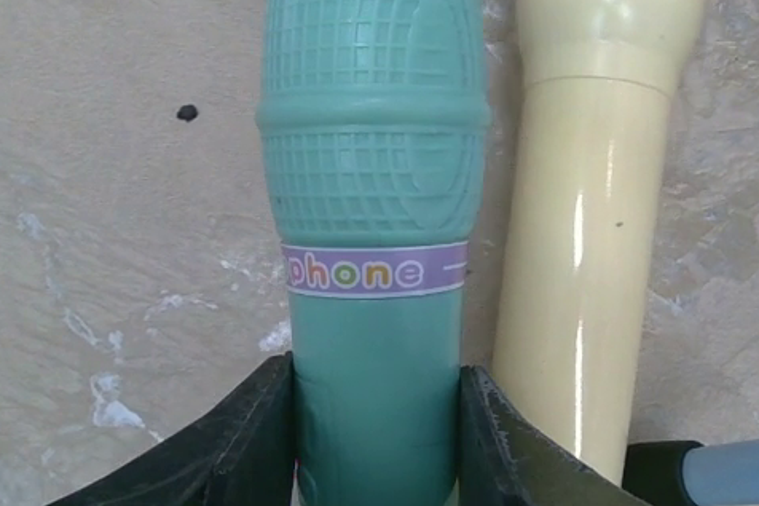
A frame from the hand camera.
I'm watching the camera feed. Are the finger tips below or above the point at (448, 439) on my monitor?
above
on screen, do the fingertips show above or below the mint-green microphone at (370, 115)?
below
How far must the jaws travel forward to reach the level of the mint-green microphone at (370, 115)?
0.9 cm
